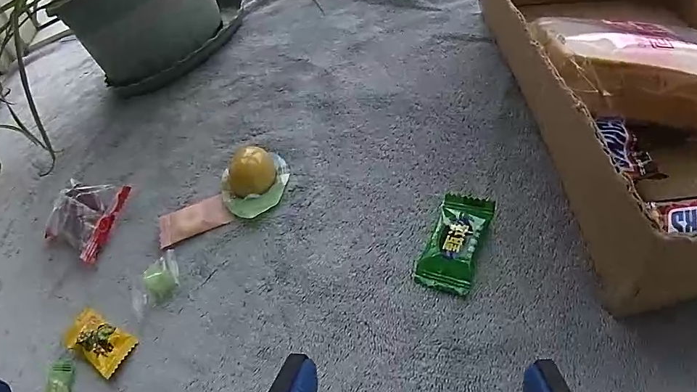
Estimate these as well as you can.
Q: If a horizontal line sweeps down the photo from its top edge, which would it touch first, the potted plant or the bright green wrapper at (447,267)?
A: The potted plant
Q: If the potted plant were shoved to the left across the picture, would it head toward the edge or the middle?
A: The edge
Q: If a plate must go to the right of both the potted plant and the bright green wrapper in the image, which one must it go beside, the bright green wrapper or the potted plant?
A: The bright green wrapper
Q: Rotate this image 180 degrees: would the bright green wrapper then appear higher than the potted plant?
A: Yes
